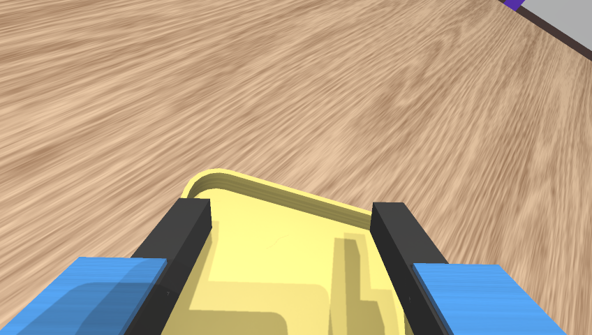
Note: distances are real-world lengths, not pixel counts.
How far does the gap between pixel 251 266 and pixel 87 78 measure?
130mm

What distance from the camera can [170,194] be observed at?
144 millimetres

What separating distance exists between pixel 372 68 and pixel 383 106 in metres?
0.04

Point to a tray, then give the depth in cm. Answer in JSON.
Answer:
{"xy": [283, 266], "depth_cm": 13.8}

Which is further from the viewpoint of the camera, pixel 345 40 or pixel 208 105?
pixel 345 40

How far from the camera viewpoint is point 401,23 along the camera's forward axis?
0.32m

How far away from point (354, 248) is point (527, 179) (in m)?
0.17

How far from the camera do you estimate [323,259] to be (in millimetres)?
145

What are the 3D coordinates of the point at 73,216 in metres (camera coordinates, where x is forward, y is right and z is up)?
(0.127, -0.089, -0.019)

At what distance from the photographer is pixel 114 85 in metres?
0.17

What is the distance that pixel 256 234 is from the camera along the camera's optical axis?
0.467 ft

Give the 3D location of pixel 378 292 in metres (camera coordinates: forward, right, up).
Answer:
(0.144, 0.038, -0.057)

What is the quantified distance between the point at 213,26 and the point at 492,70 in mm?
274

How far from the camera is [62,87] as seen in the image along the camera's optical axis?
15.8cm

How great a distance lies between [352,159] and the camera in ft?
0.62

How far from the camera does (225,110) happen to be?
182mm

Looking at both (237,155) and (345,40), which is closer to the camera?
(237,155)

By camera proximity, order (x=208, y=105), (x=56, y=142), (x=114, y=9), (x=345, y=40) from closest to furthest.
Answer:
(x=56, y=142) < (x=208, y=105) < (x=114, y=9) < (x=345, y=40)
